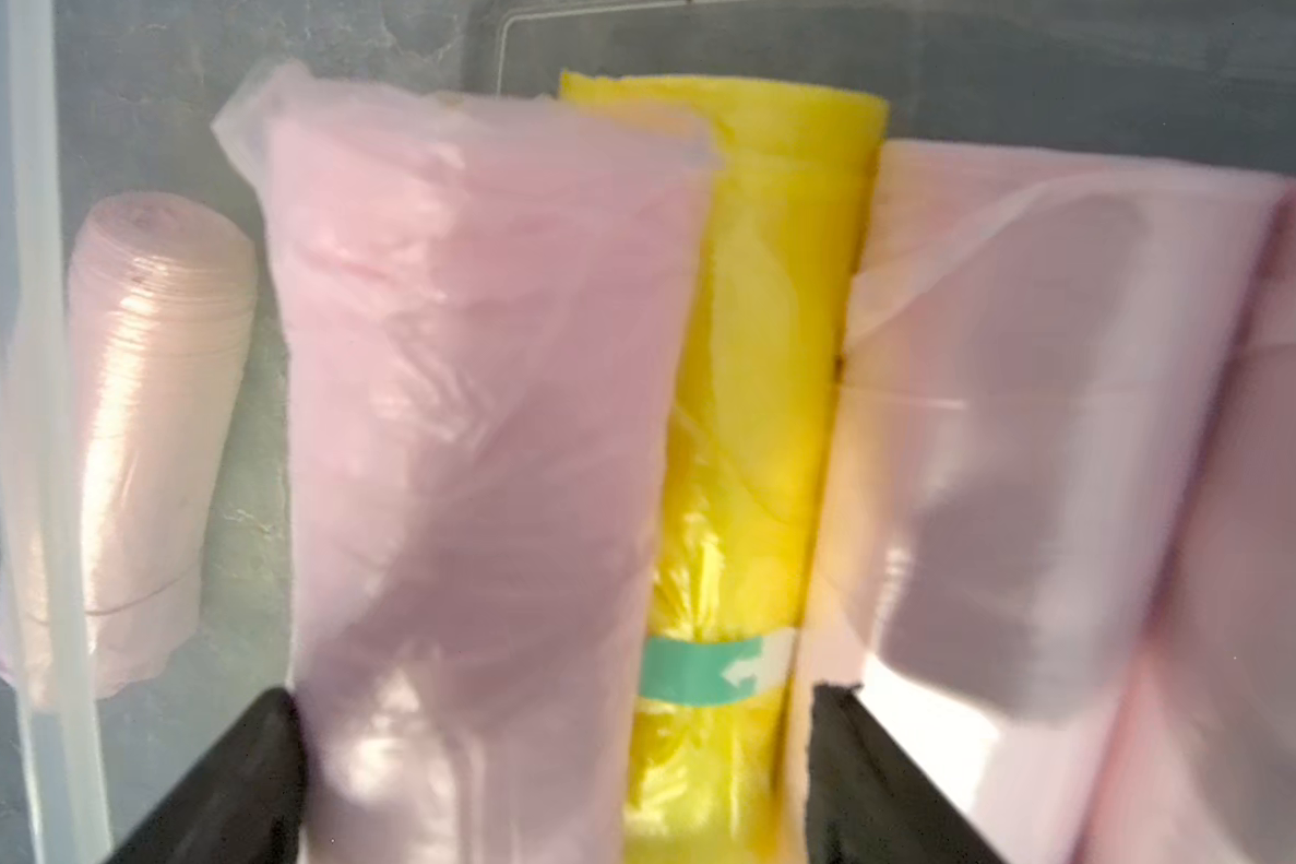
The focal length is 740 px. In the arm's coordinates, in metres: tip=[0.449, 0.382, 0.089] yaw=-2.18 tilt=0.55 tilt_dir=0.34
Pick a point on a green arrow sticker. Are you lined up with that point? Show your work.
Green arrow sticker: at (699, 675)
Where the gripper would land: (548, 742)
Offset right in the picture ≈ 0.013 m
Offset up in the picture ≈ -0.002 m
Picture right, in the arm's axes = (cos(yaw), sin(yaw)) = (cos(-2.18), sin(-2.18)) = (-0.572, -0.820)
Picture up, in the arm's axes = (-sin(yaw), cos(yaw)) = (0.820, -0.572)
Move = offset right × picture right + offset up × picture up = 0.013 × (-0.572, -0.820) + (-0.002) × (0.820, -0.572) = (-0.009, -0.010) m
New position = tip + move = (0.449, 0.382) + (-0.009, -0.010) = (0.440, 0.372) m
Distance to move = √((-0.009)² + (-0.010)²) = 0.013 m
Lined up (within 0.02 m)? 0.013 < 0.02, so yes
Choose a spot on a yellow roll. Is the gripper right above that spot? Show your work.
Yellow roll: at (800, 138)
Where the gripper would land: (548, 742)
Offset right in the picture ≈ 0.023 m
Offset up in the picture ≈ 0.073 m
Picture right, in the arm's axes = (cos(yaw), sin(yaw)) = (cos(-2.18), sin(-2.18)) = (-0.572, -0.820)
Picture up, in the arm's axes = (-sin(yaw), cos(yaw)) = (0.820, -0.572)
Move = offset right × picture right + offset up × picture up = 0.023 × (-0.572, -0.820) + 0.073 × (0.820, -0.572) = (0.047, -0.061) m
New position = tip + move = (0.449, 0.382) + (0.047, -0.061) = (0.496, 0.321) m
Distance to move = √(0.047² + (-0.061)²) = 0.077 m
Lined up (within 0.02 m)? 0.077 ≥ 0.02, so no
